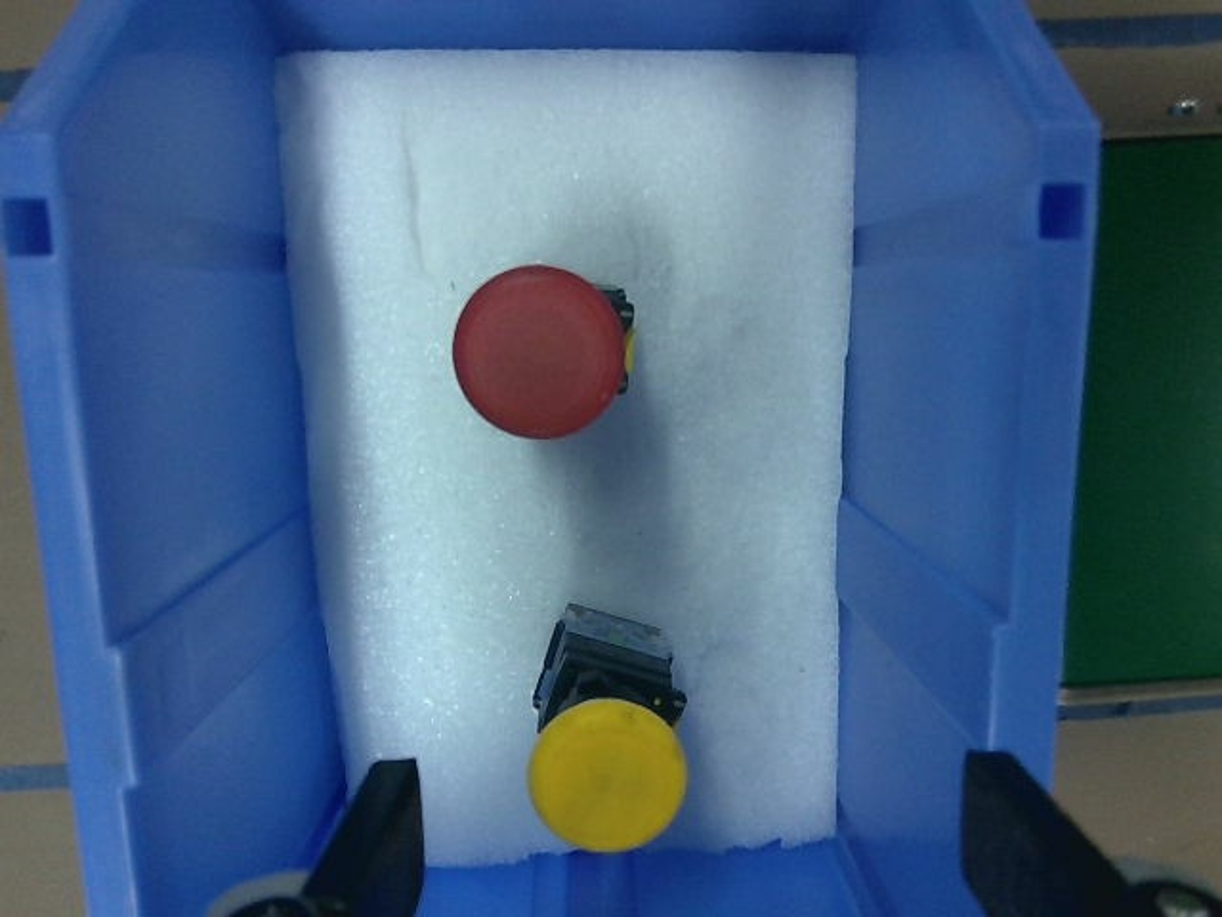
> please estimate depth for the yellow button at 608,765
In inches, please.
8.3
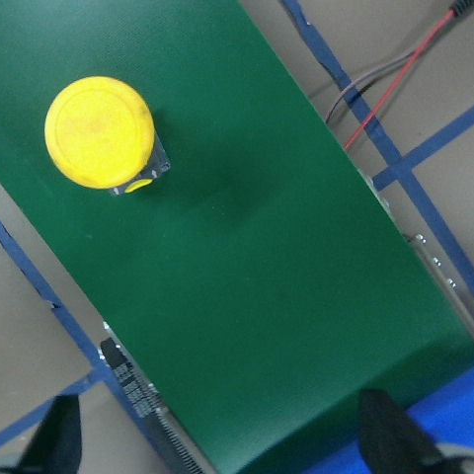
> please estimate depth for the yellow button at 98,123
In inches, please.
6.3
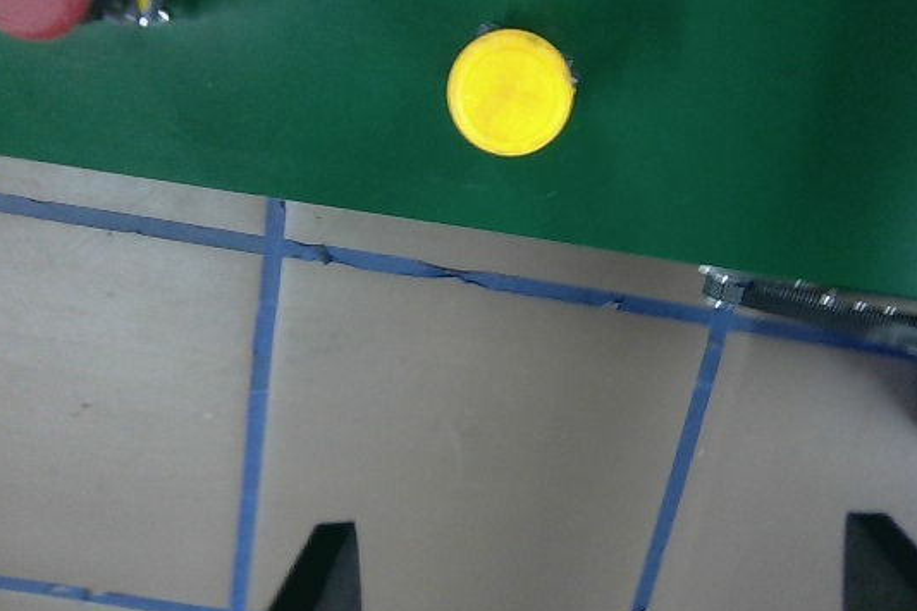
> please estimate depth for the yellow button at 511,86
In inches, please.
10.7
